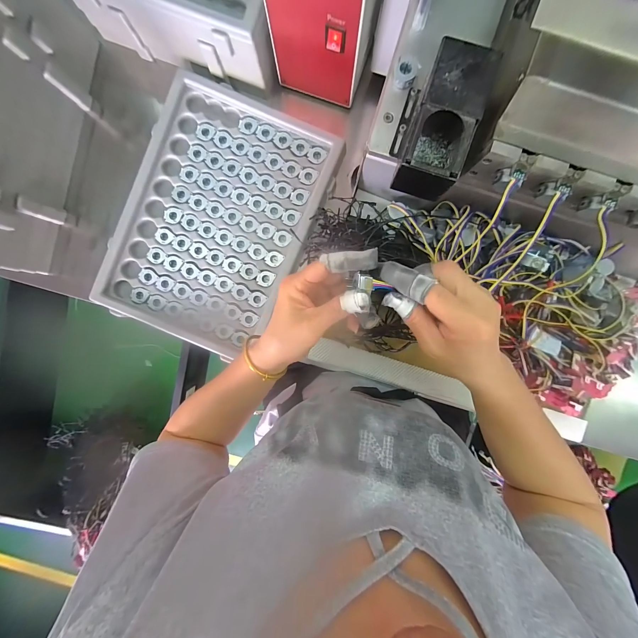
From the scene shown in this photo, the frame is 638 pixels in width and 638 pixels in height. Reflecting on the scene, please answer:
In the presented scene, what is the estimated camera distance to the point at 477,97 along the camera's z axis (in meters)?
0.242

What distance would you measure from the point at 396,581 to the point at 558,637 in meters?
0.098

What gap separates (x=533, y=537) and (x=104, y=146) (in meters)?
0.829

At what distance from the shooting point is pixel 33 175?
1.370 ft

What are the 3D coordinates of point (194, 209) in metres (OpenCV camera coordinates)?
(-0.204, -0.179, 0.456)

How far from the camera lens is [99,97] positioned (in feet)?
1.591

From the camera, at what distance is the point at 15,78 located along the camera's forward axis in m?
0.371

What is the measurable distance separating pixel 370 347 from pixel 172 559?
282mm

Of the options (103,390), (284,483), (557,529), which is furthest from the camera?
(103,390)

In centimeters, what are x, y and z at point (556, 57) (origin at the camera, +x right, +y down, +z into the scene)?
(19.5, -21.4, 22.7)

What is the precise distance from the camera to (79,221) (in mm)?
510

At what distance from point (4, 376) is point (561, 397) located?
109.1 cm

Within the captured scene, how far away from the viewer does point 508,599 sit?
0.555ft

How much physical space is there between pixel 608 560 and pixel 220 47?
69.6 cm

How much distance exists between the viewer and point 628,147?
282 millimetres

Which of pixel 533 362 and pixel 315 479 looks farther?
pixel 533 362

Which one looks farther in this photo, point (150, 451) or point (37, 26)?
point (37, 26)

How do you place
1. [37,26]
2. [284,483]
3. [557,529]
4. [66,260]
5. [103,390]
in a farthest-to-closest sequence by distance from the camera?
[103,390]
[66,260]
[37,26]
[557,529]
[284,483]

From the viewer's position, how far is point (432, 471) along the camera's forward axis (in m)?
0.227

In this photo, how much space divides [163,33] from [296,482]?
623 mm

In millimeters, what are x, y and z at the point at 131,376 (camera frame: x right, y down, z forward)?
(-561, 172, 831)

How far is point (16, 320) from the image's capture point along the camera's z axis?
0.626 m

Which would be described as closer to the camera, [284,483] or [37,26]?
[284,483]
